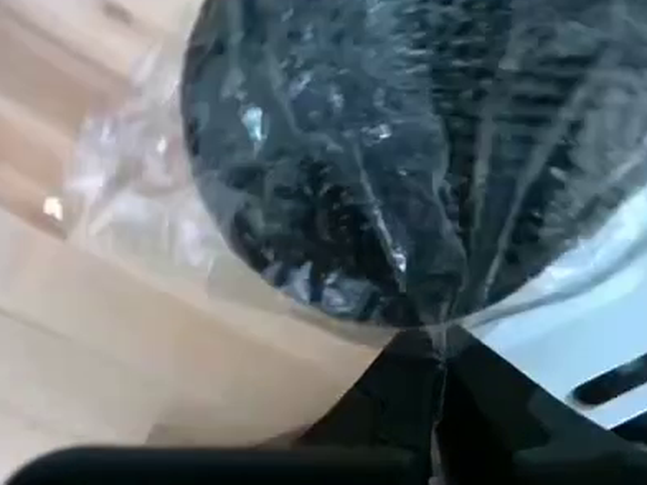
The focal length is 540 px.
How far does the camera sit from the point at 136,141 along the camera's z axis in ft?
0.840

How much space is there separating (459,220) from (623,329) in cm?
17.9

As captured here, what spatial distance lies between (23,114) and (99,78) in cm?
3.7

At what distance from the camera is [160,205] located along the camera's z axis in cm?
26.3

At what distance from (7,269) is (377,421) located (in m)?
0.252

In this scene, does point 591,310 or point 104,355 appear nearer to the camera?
point 591,310

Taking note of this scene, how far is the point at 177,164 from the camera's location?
260 mm

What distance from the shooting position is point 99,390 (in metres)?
0.280

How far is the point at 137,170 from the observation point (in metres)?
0.259

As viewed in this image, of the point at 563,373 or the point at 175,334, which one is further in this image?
the point at 175,334

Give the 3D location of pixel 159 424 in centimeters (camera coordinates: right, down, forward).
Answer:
(-8.4, 9.5, 28.7)

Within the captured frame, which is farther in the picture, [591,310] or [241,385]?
[241,385]

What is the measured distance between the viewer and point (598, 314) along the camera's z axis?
23.4 cm

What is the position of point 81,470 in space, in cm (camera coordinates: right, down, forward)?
(-1.5, 1.5, 3.6)

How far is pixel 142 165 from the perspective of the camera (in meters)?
0.259

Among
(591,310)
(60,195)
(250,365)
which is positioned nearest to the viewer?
(591,310)

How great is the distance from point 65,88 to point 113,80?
0.021 m

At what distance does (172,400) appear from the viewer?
28.4 centimetres

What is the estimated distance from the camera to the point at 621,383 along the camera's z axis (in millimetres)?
231

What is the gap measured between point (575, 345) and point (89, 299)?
0.759 ft

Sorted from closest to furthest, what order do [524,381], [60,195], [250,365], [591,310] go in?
[524,381]
[591,310]
[60,195]
[250,365]

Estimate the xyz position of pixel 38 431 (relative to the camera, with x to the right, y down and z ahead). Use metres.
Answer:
(-0.141, 0.095, 0.282)

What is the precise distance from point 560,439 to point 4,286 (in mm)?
272
